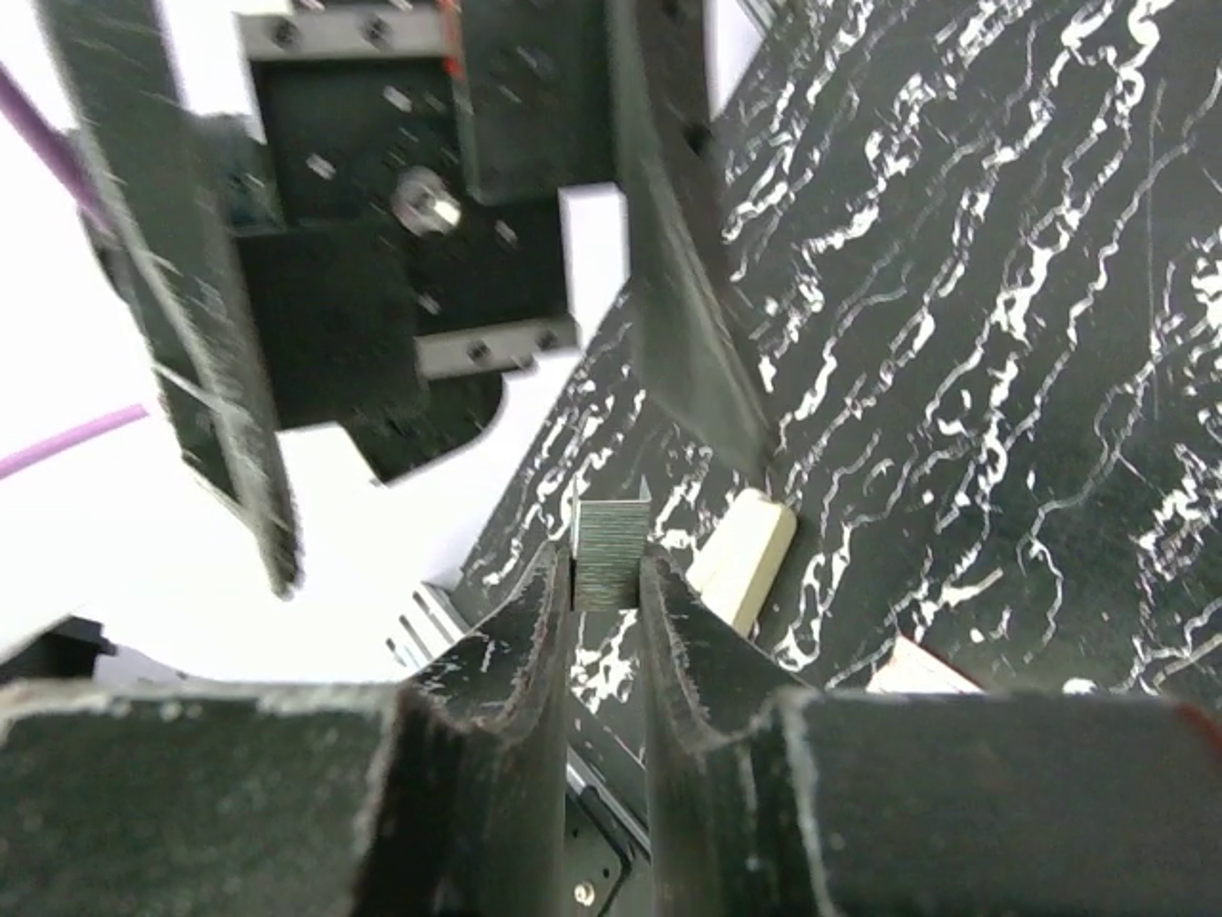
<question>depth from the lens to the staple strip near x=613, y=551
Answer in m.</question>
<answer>0.13</answer>
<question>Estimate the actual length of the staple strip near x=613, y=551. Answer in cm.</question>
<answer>2</answer>
